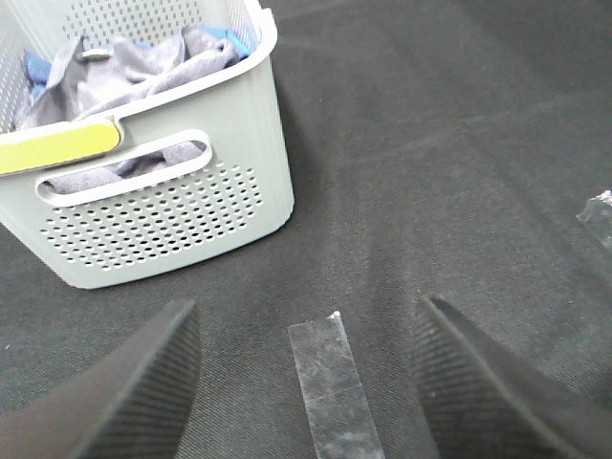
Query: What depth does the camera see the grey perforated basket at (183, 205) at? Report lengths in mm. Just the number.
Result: 376
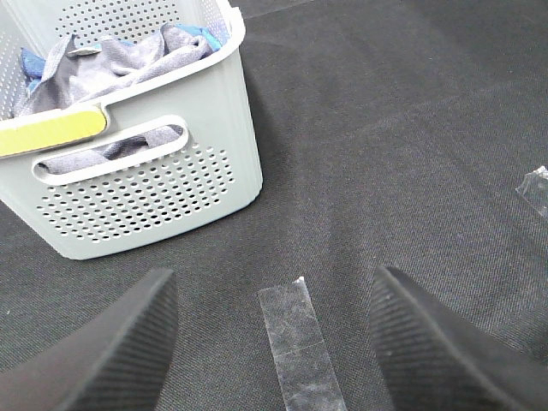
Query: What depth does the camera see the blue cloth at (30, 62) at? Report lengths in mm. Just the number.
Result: 520
